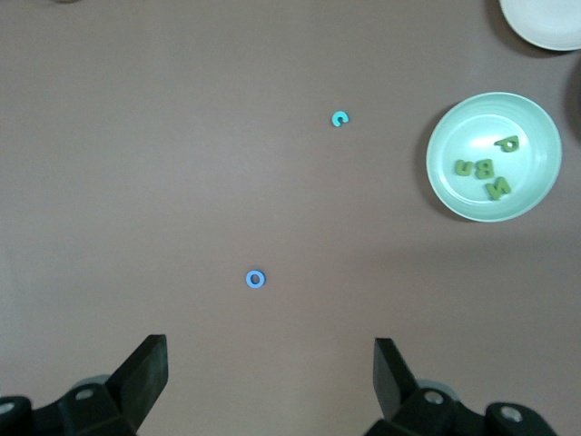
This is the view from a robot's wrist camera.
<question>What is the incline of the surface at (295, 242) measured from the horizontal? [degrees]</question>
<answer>about 0 deg</answer>
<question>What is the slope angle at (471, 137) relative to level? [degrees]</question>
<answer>about 2 deg</answer>
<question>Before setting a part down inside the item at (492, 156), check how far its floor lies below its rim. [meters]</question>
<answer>about 0.021 m</answer>
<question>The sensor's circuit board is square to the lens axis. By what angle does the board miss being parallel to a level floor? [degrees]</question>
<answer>about 9 deg</answer>
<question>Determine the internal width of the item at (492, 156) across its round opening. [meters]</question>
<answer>about 0.186 m</answer>
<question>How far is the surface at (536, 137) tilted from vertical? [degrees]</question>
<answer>about 58 deg</answer>
